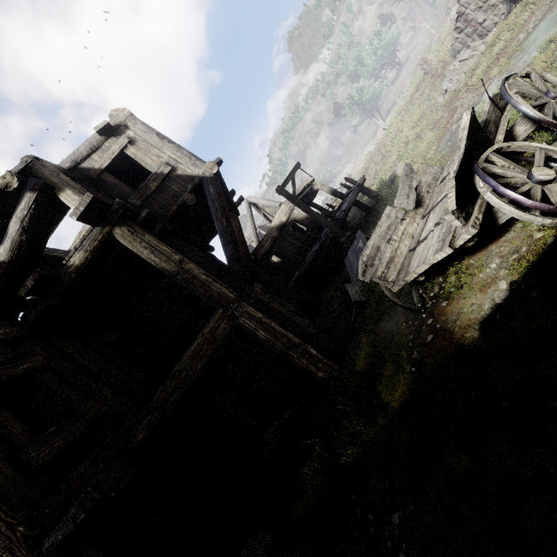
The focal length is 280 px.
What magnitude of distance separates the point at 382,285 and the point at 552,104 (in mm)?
2999

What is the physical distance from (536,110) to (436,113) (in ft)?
50.6

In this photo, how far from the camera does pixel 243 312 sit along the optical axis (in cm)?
496

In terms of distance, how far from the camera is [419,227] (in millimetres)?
4582

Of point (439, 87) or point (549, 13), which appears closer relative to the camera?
point (549, 13)

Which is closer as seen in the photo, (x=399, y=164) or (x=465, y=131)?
(x=465, y=131)

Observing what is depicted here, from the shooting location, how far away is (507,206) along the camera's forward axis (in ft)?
8.29

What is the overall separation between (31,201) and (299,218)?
47.6ft

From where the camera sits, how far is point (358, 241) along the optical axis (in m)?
9.86

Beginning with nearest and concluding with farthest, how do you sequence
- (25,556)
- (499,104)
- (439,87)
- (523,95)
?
1. (25,556)
2. (523,95)
3. (499,104)
4. (439,87)

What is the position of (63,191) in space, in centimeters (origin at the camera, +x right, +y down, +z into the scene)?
(-387, -156, 501)

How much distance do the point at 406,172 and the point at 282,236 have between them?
12.8m

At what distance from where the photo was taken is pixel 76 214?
14.4ft

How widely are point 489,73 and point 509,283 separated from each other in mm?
11028

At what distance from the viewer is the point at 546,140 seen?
352 centimetres

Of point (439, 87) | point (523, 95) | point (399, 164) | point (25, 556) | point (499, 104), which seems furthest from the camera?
point (439, 87)

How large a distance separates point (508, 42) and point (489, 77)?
157 centimetres

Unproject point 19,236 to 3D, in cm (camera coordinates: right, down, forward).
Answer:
(-449, -73, 483)

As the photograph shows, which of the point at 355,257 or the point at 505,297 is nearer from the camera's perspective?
the point at 505,297

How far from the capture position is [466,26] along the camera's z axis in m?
12.9

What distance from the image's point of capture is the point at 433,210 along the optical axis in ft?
14.4

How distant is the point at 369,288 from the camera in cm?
798

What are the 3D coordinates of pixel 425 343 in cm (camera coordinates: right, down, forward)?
(208, 92, 395)
